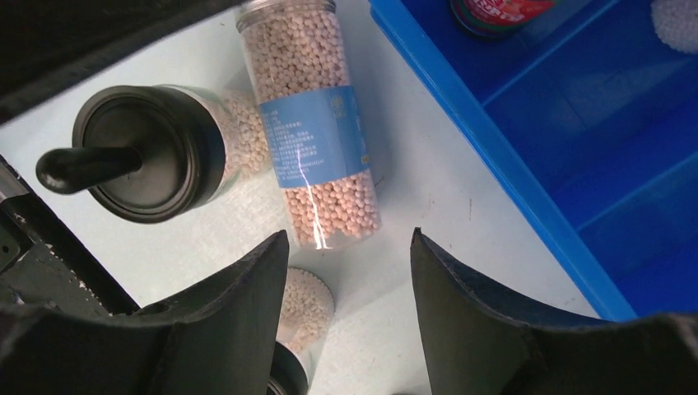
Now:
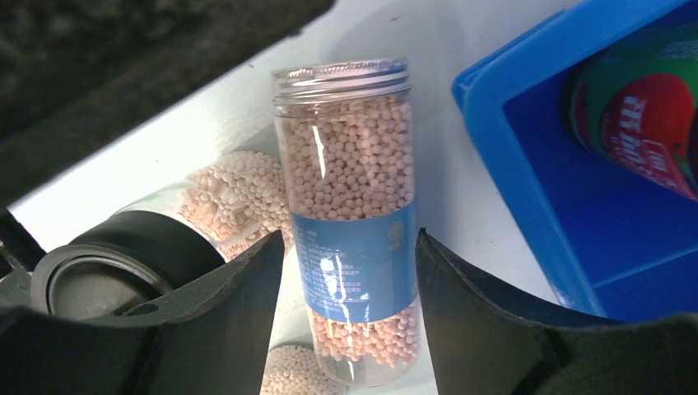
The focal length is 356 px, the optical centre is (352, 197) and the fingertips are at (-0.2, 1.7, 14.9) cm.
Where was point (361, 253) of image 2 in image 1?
[312, 120]
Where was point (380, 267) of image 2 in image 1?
[329, 130]
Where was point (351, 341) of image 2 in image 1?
[317, 212]
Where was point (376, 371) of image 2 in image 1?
[344, 241]
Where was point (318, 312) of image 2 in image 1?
[288, 186]
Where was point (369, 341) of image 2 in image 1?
[335, 214]
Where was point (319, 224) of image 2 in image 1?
[278, 102]
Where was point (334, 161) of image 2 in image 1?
[282, 50]
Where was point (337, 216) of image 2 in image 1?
[290, 93]
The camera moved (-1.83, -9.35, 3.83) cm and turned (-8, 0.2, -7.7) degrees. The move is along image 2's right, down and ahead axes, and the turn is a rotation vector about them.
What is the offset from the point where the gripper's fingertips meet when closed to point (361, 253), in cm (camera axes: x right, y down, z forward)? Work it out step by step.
Match in image 1: (312, 120)
Lens distortion: small
Without the rotation = (312, 120) rotated by (8, -0.2, 7.7) degrees = (324, 61)
Parallax in y = 61 − 253 = -192 px
Pixels from centre = 61 − 197 = -136 px
Depth = (focal length × move down − pixels from centre × move ahead) ÷ parallax = (356 × (-9.35) − (-136) × 3.83) ÷ (-192) = (-3328.6 − (-520.88)) ÷ (-192) = -2807.72 ÷ (-192) = 14.6 cm
Right of the camera = (x − centre x) × depth ÷ focal length = (361 − 352) × 14.6 ÷ 356 = 0.4 cm
Down from the camera = (y − centre y) × depth ÷ focal length = (253 − 197) × 14.6 ÷ 356 = 2.3 cm
From the fingertips = (right, down, depth) − fingertips = (0.4, 2.3, 14.6) − (-0.2, 1.7, 14.9) = (0.6, 0.6, -0.3) cm
Between the fingers? yes
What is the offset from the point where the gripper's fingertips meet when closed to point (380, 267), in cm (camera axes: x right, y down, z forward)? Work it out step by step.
Match in image 1: (329, 130)
Lens distortion: small
Without the rotation = (329, 130) rotated by (8, -0.2, 7.7) degrees = (340, 74)
Parallax in y = 74 − 267 = -193 px
Pixels from centre = 74 − 197 = -123 px
Depth = (focal length × move down − pixels from centre × move ahead) ÷ parallax = (356 × (-9.35) − (-123) × 3.83) ÷ (-193) = (-3328.6 − (-471.09)) ÷ (-193) = -2857.51 ÷ (-193) = 14.8 cm
Right of the camera = (x − centre x) × depth ÷ focal length = (380 − 352) × 14.8 ÷ 356 = 1.2 cm
Down from the camera = (y − centre y) × depth ÷ focal length = (267 − 197) × 14.8 ÷ 356 = 2.9 cm
From the fingertips = (right, down, depth) − fingertips = (1.2, 2.9, 14.8) − (-0.2, 1.7, 14.9) = (1.4, 1.2, -0.1) cm
Between the fingers? yes
